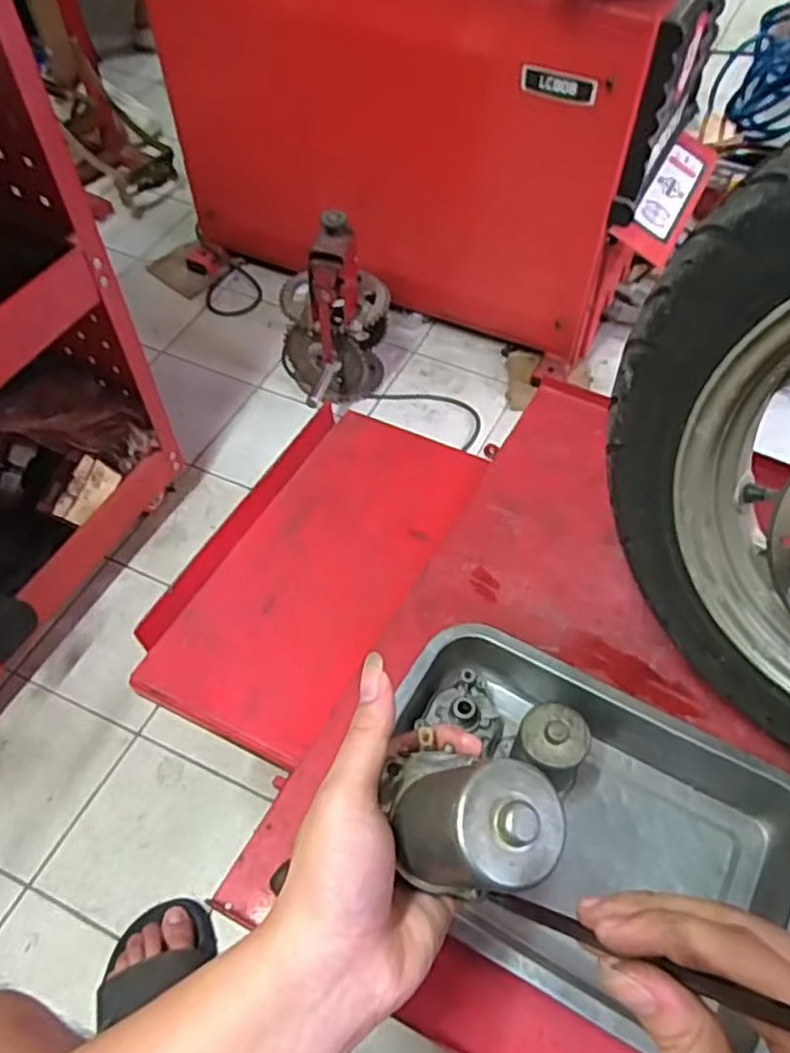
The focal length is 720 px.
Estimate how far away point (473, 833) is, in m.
0.277
